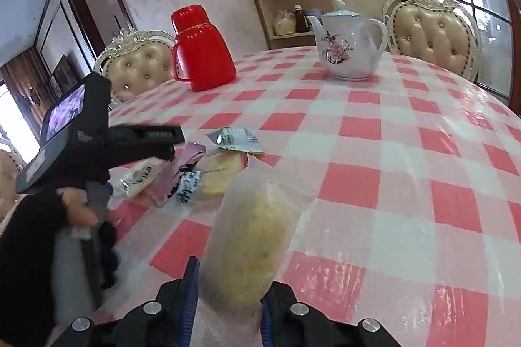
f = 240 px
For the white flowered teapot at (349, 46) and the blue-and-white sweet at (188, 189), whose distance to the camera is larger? The white flowered teapot
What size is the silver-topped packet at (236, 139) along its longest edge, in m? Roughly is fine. 0.07 m
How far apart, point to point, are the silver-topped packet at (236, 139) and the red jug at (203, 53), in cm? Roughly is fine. 38 cm
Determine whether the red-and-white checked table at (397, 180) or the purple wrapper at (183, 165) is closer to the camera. The red-and-white checked table
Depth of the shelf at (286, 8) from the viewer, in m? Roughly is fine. 0.89 m
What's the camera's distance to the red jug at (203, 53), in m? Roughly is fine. 0.49 m
